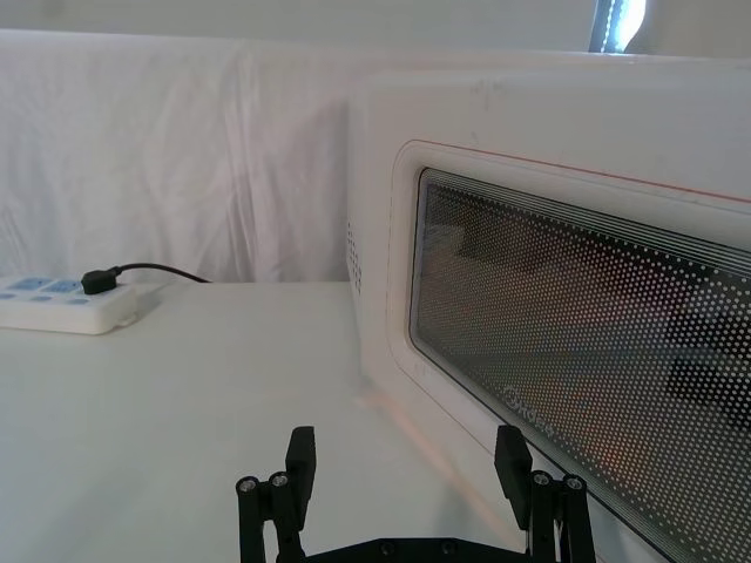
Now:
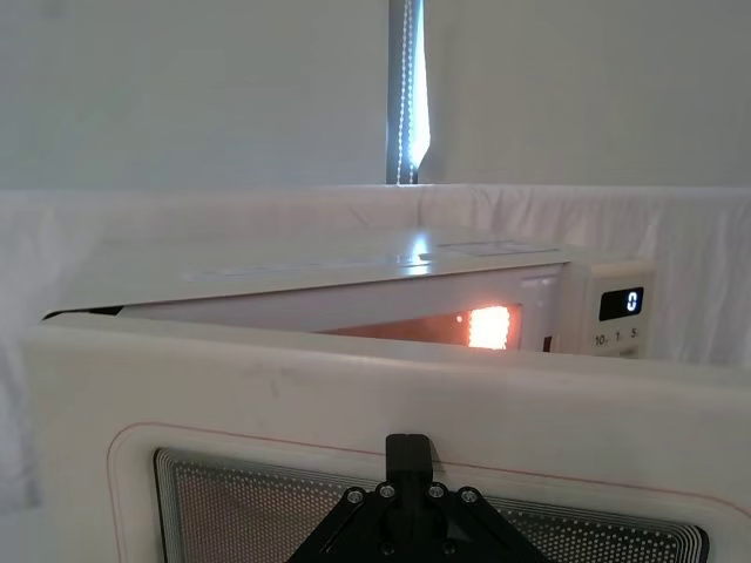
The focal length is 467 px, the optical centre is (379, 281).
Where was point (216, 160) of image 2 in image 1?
[427, 34]
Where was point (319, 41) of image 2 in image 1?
out of view
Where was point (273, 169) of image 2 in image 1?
[478, 45]
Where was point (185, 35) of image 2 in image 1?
out of view
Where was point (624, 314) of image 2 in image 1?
out of view
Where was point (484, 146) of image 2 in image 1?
[708, 23]
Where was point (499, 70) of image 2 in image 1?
out of view
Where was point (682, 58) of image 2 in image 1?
out of view
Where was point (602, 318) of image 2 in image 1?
out of view
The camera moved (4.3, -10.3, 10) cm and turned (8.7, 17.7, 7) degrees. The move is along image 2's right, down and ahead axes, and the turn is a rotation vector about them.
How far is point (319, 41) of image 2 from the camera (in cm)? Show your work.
In image 1: out of view, so can't triangulate
Estimated depth ≈ 76.3 cm
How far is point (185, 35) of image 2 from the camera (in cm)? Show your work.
In image 1: out of view, so can't triangulate
Estimated depth ≈ 68.1 cm
